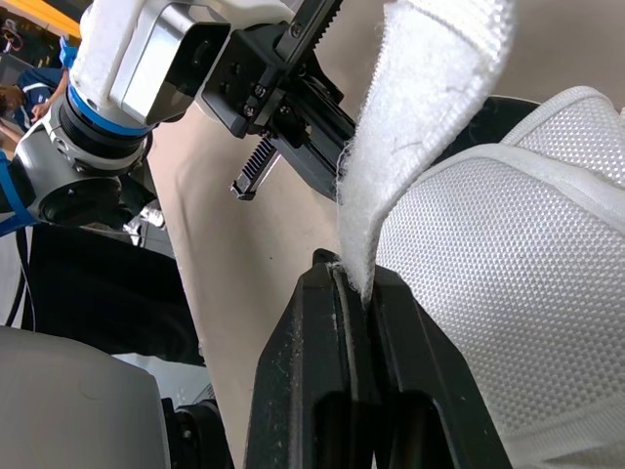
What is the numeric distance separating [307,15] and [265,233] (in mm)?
131

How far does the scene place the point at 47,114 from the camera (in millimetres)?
258

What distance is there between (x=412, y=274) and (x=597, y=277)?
0.058 m

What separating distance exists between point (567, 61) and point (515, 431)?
4.91 inches

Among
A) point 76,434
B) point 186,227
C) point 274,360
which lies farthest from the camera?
point 186,227

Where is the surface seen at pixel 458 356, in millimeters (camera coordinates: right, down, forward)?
(24, 20, 64)

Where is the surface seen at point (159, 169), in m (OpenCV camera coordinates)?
(-0.169, -0.072, 0.411)

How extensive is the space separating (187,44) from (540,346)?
146mm

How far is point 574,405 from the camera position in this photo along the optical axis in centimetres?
10.1

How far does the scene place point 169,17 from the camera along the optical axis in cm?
12.1

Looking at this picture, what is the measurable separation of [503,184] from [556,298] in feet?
0.135

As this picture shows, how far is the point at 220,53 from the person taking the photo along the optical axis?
0.157 m

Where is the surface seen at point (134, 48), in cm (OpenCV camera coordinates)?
(-6.1, -6.3, 12.7)

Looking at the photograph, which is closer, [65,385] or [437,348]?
[437,348]

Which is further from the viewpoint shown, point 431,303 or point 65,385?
point 65,385

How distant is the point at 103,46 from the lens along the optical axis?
0.416ft

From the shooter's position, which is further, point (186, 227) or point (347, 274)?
point (186, 227)

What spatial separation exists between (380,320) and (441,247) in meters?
0.081

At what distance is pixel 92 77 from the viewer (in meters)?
0.132

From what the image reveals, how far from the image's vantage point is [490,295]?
0.399ft

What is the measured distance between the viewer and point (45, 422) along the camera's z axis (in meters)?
0.232

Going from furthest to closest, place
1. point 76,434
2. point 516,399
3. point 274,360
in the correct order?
point 76,434, point 516,399, point 274,360

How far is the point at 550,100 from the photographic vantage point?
0.421ft
